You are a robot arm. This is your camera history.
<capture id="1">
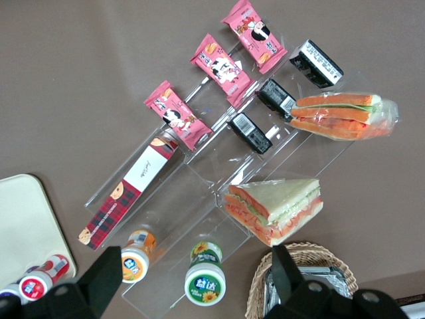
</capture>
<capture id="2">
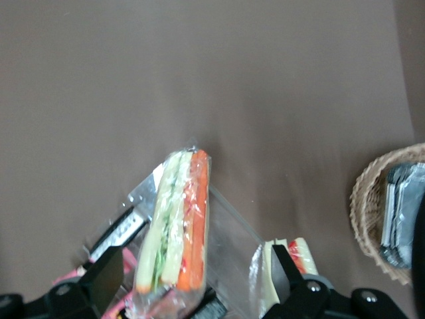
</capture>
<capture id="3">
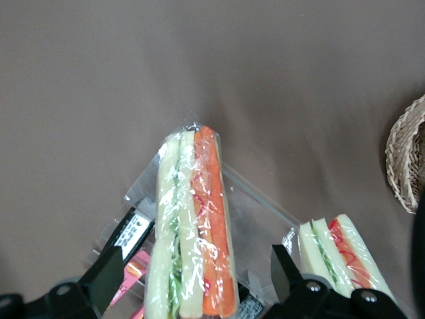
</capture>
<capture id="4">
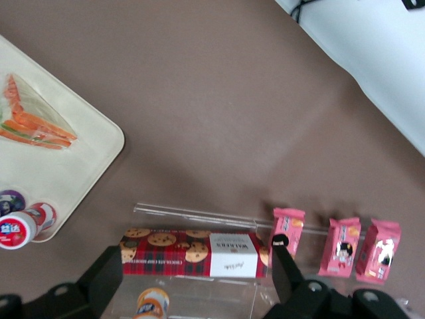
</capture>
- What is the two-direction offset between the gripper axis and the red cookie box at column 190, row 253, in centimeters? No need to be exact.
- I'd say 3 cm to the left and 12 cm down.
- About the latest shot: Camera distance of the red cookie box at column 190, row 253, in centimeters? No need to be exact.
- Its depth is about 39 cm.
